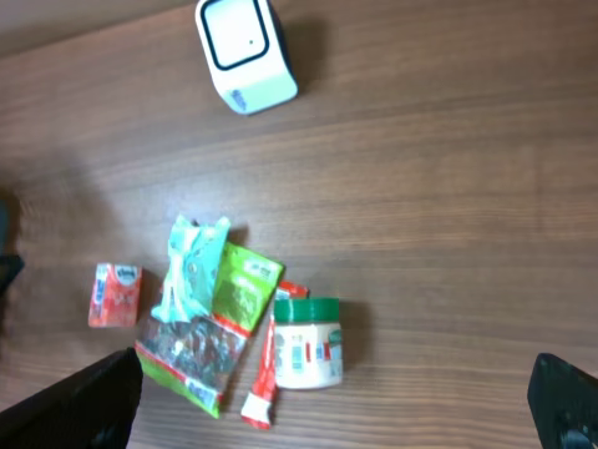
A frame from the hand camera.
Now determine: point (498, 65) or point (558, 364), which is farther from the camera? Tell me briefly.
Farther: point (498, 65)
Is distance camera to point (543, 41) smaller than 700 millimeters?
Yes
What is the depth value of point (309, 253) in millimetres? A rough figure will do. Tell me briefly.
458 millimeters, roughly.
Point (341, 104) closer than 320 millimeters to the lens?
No
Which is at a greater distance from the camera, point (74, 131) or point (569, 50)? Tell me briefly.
Point (74, 131).
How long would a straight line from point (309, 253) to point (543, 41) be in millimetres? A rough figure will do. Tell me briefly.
~341 millimeters
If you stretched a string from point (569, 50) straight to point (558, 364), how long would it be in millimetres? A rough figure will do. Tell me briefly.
Around 441 millimeters.
